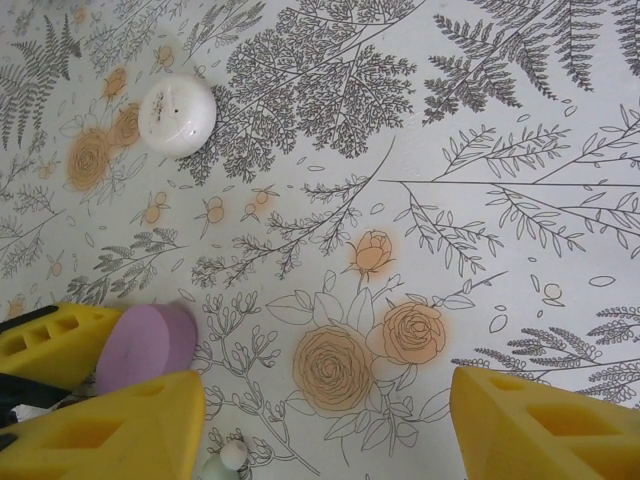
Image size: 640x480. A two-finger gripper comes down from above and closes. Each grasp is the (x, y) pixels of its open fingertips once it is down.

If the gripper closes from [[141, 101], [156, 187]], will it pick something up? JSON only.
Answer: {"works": false, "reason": "slips"}

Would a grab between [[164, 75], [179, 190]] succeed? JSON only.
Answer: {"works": true}

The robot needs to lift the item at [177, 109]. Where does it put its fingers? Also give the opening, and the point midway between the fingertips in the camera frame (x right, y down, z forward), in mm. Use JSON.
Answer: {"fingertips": [[159, 172], [216, 68]], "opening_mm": 70, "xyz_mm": [-79, -70, 229]}

